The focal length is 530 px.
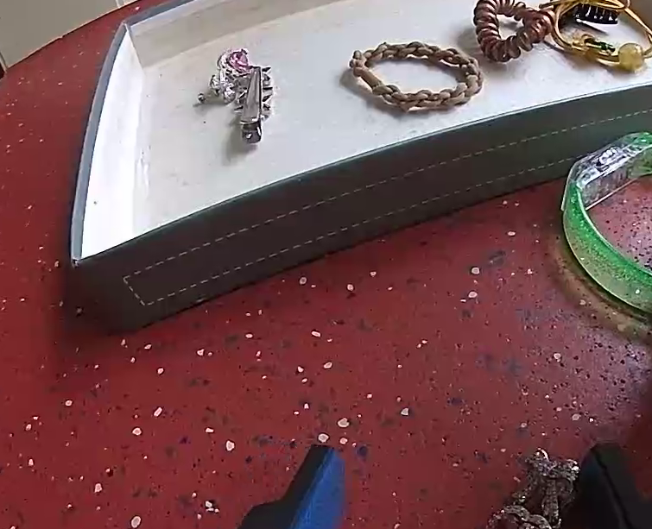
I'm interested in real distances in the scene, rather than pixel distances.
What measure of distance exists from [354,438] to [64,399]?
4.19 inches

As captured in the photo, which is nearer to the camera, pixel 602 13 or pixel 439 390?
pixel 439 390

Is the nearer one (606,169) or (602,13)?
(606,169)

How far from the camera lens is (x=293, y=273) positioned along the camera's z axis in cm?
17.7

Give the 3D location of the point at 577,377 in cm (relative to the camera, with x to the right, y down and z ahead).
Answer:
(6.8, 3.1, 13.1)

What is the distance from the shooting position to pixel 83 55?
37.5 cm

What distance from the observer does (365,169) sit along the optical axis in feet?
0.501

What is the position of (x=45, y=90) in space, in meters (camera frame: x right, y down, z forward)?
(-0.220, -0.133, 0.352)

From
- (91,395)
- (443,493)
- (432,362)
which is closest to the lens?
(443,493)

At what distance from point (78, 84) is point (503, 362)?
34.0 cm

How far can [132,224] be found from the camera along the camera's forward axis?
20.9 cm

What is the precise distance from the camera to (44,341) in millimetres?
188

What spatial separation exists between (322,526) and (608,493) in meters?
0.057

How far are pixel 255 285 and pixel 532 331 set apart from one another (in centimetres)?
9.0

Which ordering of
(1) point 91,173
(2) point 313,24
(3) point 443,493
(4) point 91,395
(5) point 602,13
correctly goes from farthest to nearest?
1. (2) point 313,24
2. (5) point 602,13
3. (1) point 91,173
4. (4) point 91,395
5. (3) point 443,493

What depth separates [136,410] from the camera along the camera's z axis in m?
0.158

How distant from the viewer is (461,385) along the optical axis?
138 millimetres

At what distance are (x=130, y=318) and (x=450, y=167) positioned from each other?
115mm

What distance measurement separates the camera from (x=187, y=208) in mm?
207

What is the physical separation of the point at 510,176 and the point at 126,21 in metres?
0.251

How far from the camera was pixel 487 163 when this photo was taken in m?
0.164

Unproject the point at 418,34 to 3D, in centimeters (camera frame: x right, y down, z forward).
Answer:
(4.2, -12.1, 26.0)

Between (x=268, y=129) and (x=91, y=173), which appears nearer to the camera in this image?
(x=91, y=173)
